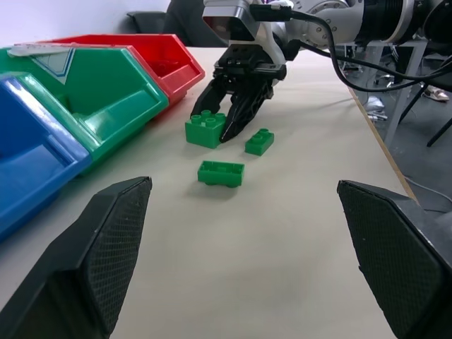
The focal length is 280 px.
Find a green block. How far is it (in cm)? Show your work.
Location: (212, 172)
Edges: (198, 172), (243, 176)
Size in pixels = sqrt((243 - 198)^2 + (176 - 172)^2) = 45 px
Physical size: about 3.4 cm
Depth = focal length * physical size / size in pixels = 280 * 3.4 / 45 = 21.2 cm
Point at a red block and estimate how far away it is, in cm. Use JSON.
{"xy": [160, 53], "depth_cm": 39.0}
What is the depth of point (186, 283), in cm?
13.7
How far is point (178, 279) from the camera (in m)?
0.139
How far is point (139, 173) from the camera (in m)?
0.229
